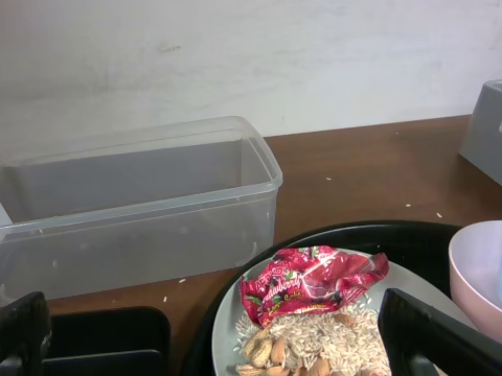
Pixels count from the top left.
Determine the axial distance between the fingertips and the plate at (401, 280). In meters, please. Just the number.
0.152
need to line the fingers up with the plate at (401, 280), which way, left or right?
right
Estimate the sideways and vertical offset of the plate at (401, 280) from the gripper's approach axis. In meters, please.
0.156 to the right / 0.124 down
